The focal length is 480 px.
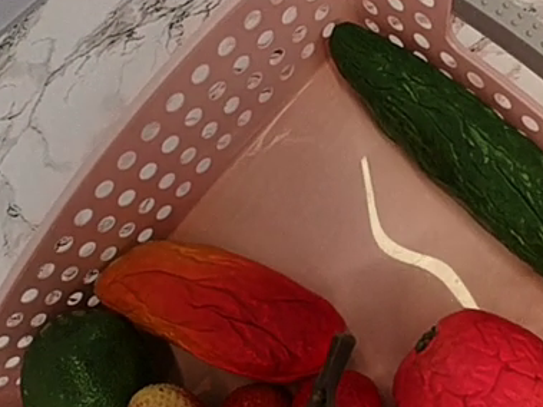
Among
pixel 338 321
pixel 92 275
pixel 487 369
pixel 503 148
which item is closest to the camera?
pixel 487 369

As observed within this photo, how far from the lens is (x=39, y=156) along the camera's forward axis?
29.7cm

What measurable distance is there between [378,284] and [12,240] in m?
0.236

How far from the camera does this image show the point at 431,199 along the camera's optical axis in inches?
8.54

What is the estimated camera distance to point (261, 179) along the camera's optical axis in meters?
0.244

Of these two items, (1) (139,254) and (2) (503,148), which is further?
(1) (139,254)

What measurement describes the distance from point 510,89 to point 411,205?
7.3 centimetres

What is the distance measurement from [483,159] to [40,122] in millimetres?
274

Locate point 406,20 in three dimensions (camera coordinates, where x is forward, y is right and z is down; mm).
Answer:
(192, 55, -79)

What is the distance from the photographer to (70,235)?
192 millimetres

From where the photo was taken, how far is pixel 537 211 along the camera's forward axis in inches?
6.55

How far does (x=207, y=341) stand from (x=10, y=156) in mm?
215

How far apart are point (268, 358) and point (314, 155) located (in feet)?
0.335

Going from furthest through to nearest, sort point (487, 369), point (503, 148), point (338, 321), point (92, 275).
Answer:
point (92, 275)
point (338, 321)
point (503, 148)
point (487, 369)

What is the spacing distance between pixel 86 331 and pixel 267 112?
0.438ft

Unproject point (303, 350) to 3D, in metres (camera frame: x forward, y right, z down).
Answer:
(0.187, 0.012, 0.058)

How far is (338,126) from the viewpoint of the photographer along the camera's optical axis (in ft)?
0.776

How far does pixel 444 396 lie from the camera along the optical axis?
0.480 ft

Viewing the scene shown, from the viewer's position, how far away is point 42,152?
0.297m

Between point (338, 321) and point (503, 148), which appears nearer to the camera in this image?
point (503, 148)

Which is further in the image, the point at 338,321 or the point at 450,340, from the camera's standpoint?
the point at 338,321

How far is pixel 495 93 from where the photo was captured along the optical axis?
0.182 metres

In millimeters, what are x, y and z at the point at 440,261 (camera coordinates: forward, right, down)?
(211, 77, 26)
